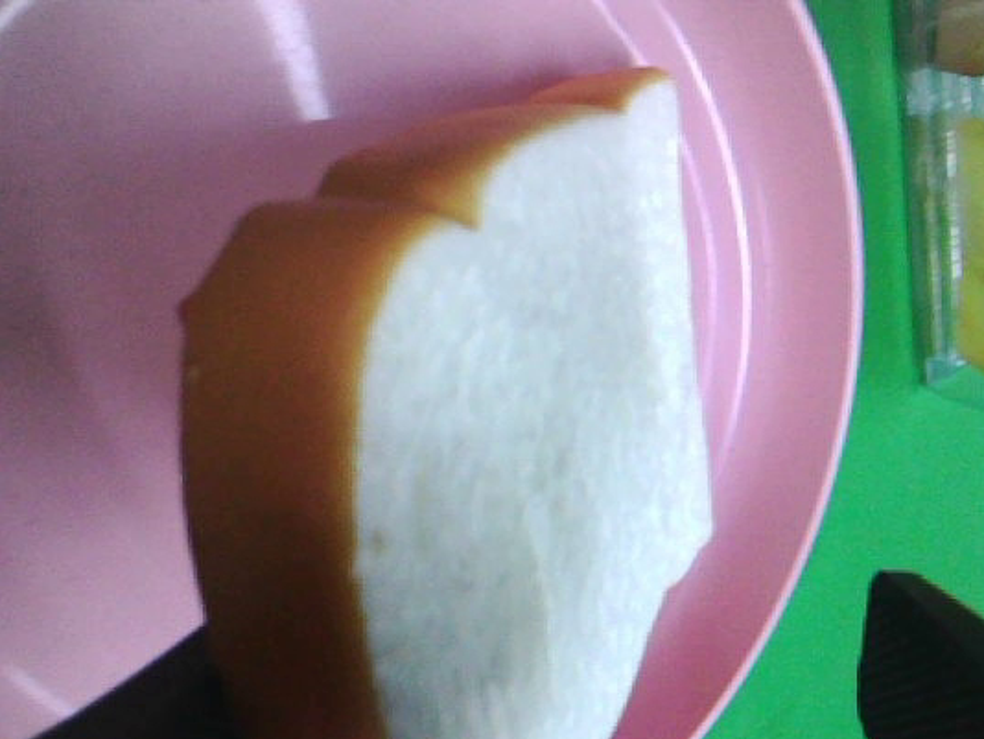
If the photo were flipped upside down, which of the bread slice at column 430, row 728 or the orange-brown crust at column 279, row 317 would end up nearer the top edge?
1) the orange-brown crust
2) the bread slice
2

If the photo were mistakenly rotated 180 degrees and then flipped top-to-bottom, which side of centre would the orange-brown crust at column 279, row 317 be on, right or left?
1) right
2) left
1

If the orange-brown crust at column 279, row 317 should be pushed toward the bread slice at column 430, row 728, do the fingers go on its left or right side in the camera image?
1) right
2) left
2

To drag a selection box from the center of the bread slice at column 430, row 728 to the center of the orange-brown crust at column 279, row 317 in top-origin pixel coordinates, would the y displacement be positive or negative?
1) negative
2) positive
1

